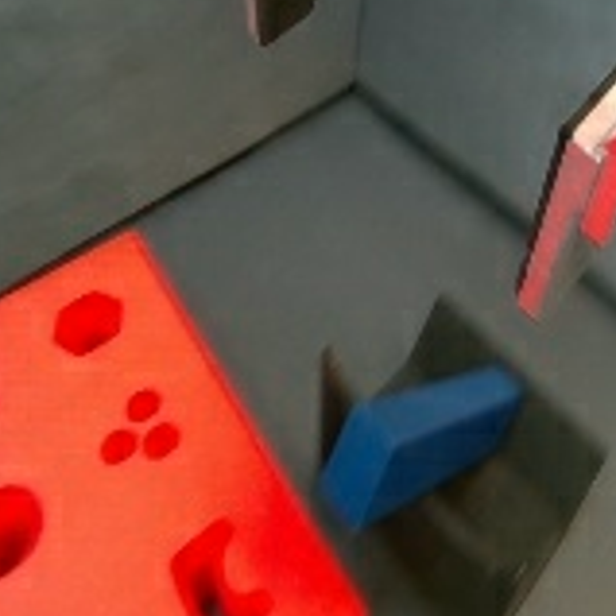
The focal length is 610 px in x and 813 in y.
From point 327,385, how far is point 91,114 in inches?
9.91

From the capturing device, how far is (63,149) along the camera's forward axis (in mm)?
438

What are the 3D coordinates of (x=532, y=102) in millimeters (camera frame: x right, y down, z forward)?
(180, -124, 466)

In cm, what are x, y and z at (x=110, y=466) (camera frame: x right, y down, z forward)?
(-9.4, 5.6, 30.2)

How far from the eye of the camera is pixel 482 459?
35.2 centimetres

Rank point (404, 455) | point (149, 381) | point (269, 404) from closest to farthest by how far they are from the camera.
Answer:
point (404, 455)
point (149, 381)
point (269, 404)

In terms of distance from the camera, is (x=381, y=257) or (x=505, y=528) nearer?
(x=505, y=528)

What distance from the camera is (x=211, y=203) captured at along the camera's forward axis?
480 mm

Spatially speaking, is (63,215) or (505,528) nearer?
(505,528)

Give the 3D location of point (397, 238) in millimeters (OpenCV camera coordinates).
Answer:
(69, -40, 462)

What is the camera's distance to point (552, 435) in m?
0.336

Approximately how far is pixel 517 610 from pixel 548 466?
0.203 feet

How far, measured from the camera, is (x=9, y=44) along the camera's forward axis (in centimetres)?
42.0

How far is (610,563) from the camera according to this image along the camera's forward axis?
32.6 centimetres

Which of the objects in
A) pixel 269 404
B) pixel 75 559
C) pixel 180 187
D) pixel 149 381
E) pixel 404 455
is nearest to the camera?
pixel 404 455

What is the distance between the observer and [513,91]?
47.6 centimetres

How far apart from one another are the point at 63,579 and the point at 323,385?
0.133 m

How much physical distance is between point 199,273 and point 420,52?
249 millimetres

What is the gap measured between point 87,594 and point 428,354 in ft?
0.703

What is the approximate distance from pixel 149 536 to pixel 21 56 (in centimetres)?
28.0

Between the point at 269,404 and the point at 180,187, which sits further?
the point at 180,187

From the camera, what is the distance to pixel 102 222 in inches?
17.77

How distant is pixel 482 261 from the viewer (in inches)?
17.73
